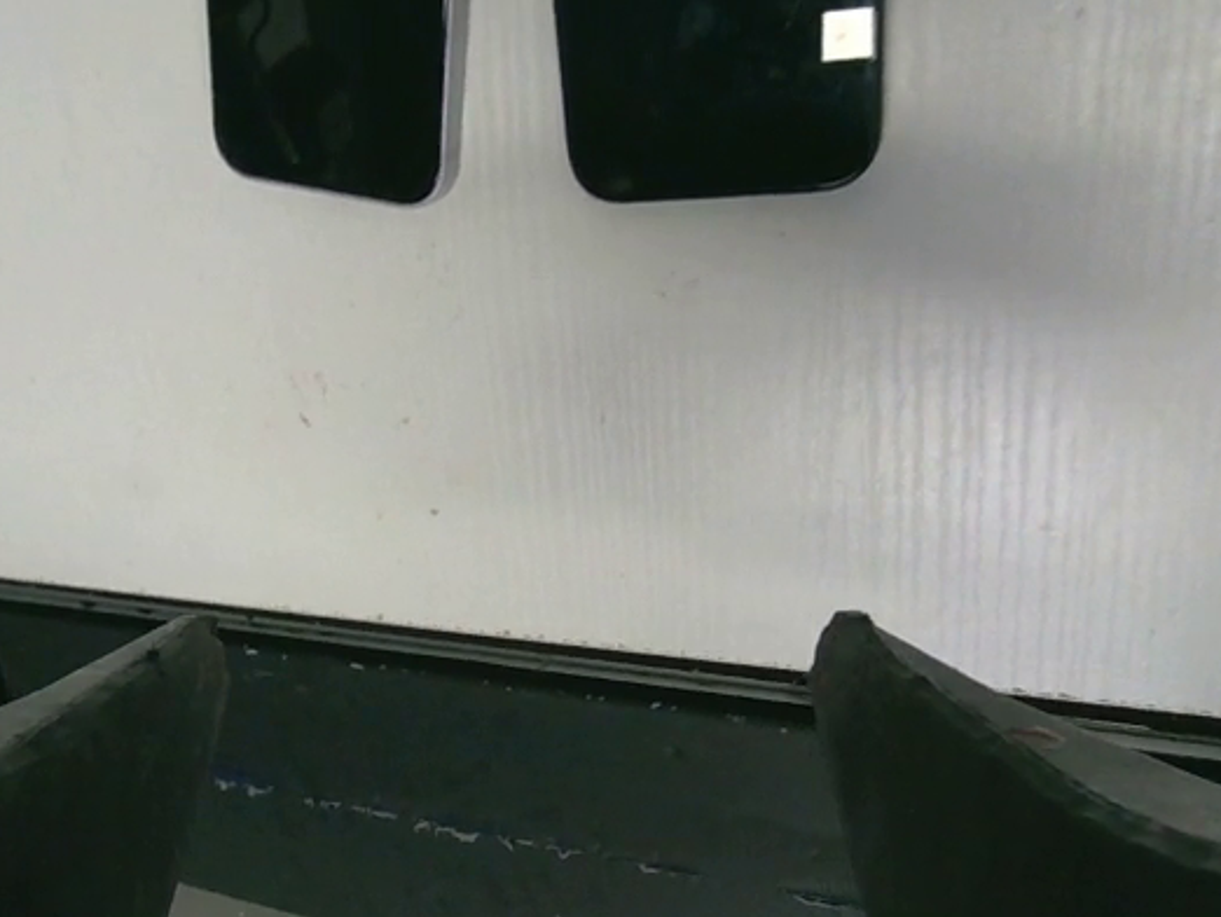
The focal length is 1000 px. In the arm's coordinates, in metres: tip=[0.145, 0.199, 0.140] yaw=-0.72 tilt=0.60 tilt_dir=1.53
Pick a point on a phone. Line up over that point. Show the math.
Phone: pixel (719, 33)
Going straight down, the gripper lands at: (706, 379)
Error right in the image: about -0.001 m
Error up in the image: about 0.080 m
Image right, in the arm's axes = (cos(yaw), sin(yaw)) = (cos(-0.72), sin(-0.72)) = (0.752, -0.659)
Image up, in the arm's axes = (-sin(yaw), cos(yaw)) = (0.659, 0.752)
Move = error right * image right + error up * image up = -0.001 * (0.752, -0.659) + 0.080 * (0.659, 0.752) = (0.052, 0.061) m
Target = tip + move = (0.145, 0.199) + (0.052, 0.061) = (0.197, 0.260) m
Distance to move = sqrt(0.052^2 + 0.061^2) = 0.080 m
Lined up before the move (within 0.02 m)? 0.080 >= 0.02, so no
